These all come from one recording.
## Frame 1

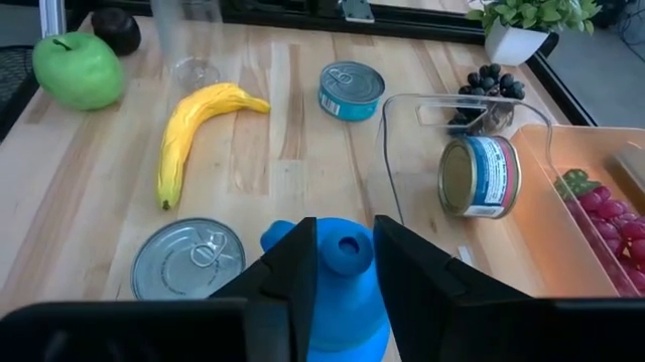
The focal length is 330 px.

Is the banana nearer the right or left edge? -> left
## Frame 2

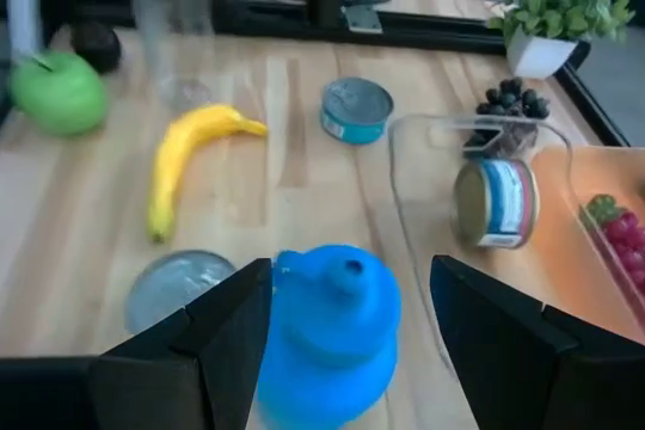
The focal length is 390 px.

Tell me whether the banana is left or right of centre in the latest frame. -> left
